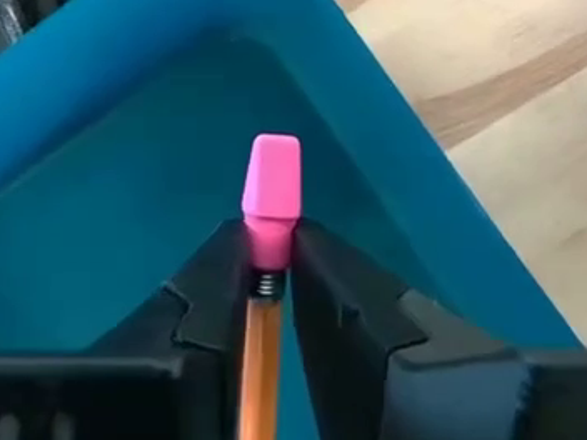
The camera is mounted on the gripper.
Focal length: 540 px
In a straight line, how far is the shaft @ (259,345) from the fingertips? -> Around 2.0 centimetres to the shaft @ (259,345).
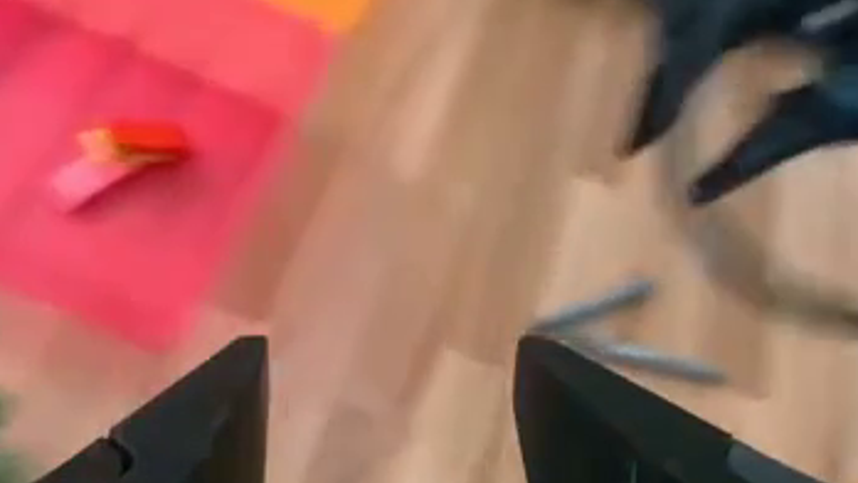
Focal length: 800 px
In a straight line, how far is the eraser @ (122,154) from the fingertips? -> Around 33.3 centimetres to the eraser @ (122,154).
